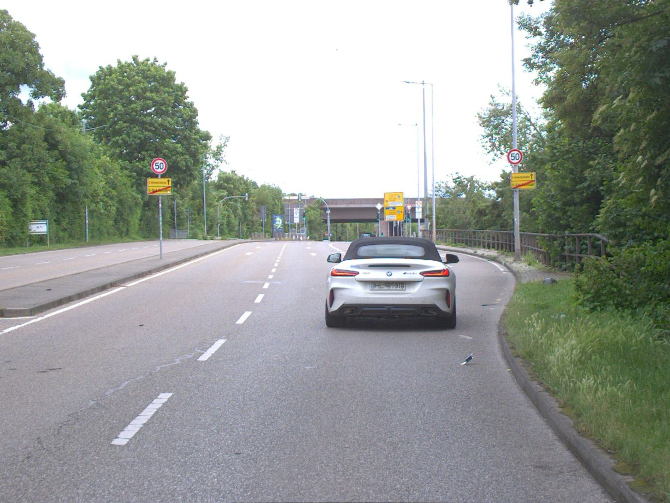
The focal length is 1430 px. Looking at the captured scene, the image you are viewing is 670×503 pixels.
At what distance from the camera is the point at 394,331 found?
713 inches

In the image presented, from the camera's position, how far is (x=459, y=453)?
9205 millimetres

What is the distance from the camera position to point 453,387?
12631 mm

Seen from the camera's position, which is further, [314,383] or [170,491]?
[314,383]

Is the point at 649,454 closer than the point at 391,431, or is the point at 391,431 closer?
the point at 649,454

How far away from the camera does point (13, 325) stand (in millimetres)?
18327

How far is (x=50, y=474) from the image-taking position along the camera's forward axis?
8.41m

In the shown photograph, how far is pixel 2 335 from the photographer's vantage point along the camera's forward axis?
16.9 meters

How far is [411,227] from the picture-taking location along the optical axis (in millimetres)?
20431

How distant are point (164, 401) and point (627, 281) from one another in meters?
13.7

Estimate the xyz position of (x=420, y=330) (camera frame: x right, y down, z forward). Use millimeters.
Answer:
(1098, 1019, 18500)

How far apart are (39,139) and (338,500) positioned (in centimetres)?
7178

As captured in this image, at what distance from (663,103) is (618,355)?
3103 mm

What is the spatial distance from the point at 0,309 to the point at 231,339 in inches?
215

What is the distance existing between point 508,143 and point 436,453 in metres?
55.7

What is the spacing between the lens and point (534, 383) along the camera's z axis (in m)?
12.8

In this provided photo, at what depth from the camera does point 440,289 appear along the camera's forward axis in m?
19.2

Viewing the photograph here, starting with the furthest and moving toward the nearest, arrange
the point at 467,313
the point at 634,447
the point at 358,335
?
the point at 467,313 > the point at 358,335 > the point at 634,447

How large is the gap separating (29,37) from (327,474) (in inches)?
2887

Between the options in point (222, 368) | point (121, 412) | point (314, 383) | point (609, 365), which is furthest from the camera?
point (222, 368)

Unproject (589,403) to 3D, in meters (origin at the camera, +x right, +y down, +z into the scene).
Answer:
(1.80, 1.06, 10.16)

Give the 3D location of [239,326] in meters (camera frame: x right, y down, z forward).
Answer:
(-1.23, 0.96, 18.46)

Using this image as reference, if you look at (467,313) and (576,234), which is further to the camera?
(576,234)
